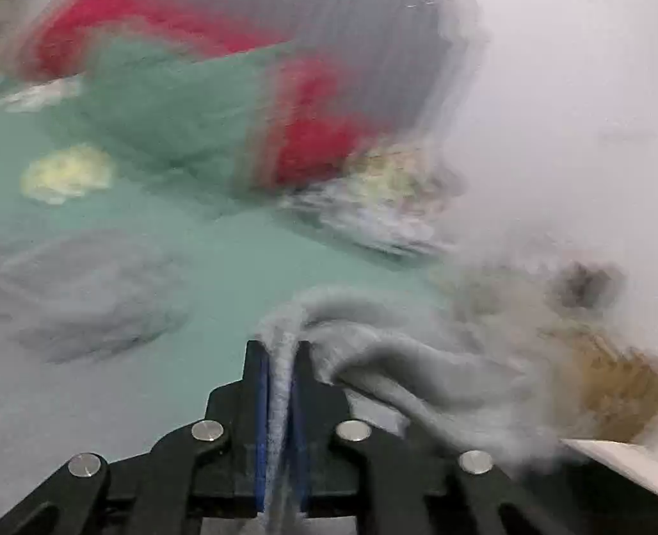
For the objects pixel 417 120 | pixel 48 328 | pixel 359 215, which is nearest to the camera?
pixel 48 328

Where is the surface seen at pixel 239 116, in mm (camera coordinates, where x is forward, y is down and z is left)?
(742, -304, 176)

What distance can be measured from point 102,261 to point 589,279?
182.6 centimetres

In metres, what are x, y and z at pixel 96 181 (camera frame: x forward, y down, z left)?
(0.676, -0.173, 0.460)

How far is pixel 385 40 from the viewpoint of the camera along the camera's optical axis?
1.260 m

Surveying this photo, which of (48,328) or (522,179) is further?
(522,179)

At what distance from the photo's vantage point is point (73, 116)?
78.0 centimetres

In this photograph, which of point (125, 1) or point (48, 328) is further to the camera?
point (125, 1)

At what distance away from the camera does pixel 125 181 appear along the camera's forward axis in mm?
734

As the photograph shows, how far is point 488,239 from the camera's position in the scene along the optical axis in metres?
1.750

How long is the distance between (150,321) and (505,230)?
1.670 m

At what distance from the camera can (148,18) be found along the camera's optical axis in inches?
39.18

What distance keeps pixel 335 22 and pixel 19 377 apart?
1.405 m

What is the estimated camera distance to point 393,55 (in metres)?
1.285

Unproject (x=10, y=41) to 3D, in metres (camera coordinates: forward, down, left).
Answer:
(1.136, -1.044, 1.418)

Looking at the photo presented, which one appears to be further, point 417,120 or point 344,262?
point 417,120

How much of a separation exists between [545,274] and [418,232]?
42.71 inches

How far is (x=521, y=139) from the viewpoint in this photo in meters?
1.514

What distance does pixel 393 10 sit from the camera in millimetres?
1199

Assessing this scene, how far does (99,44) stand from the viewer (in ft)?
2.711

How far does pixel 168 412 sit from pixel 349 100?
1.287 metres

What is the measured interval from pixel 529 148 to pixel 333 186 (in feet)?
3.493

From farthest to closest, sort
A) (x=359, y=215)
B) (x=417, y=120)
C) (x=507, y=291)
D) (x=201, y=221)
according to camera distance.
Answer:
(x=507, y=291) → (x=417, y=120) → (x=359, y=215) → (x=201, y=221)
